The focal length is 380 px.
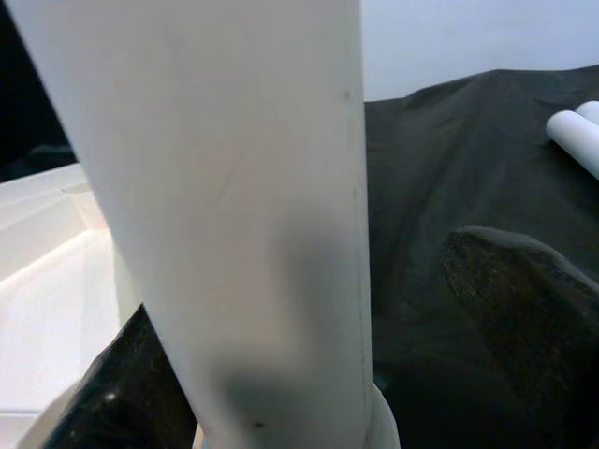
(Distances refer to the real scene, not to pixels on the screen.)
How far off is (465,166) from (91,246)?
1.147ft

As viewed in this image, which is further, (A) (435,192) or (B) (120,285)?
(A) (435,192)

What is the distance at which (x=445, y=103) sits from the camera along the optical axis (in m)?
0.46

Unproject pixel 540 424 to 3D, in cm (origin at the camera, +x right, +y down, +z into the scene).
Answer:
(4.2, 3.5, 6.6)

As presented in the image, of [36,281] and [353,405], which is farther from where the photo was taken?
[36,281]

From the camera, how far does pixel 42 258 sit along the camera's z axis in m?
0.29

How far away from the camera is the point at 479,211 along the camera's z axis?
32.9cm

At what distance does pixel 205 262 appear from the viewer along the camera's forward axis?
2.00 inches

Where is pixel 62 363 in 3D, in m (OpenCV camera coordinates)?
(-0.132, 0.079, 0.209)

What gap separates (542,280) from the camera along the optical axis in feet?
0.22

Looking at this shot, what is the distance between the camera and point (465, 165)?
0.38 metres

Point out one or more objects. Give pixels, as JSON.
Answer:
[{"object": "leg", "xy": [242, 215]}]

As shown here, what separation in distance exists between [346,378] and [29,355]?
0.746 feet

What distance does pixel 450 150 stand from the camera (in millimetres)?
403

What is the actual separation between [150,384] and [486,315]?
6.5 centimetres

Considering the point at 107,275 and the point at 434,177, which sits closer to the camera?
the point at 107,275

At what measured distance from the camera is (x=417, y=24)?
442 millimetres
